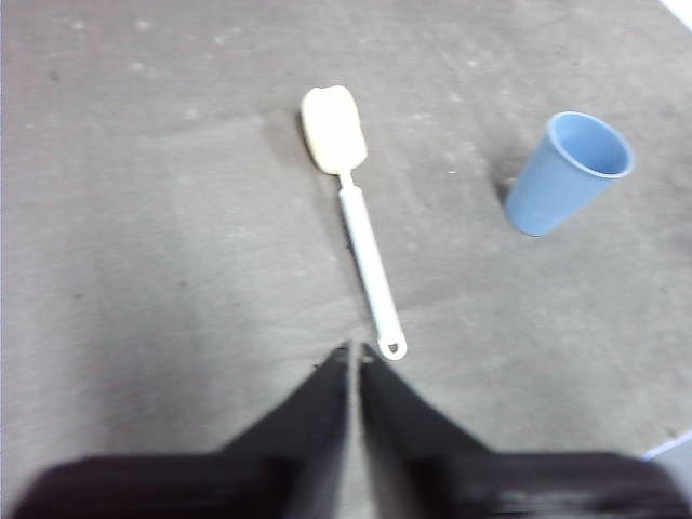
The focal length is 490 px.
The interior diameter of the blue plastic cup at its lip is 7.4 cm.
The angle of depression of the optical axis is 54 deg.
